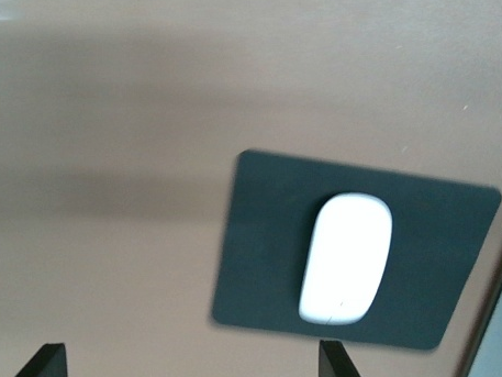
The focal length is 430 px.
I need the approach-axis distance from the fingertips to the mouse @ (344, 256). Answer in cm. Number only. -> 15.9
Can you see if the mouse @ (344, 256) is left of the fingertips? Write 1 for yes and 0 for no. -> 0
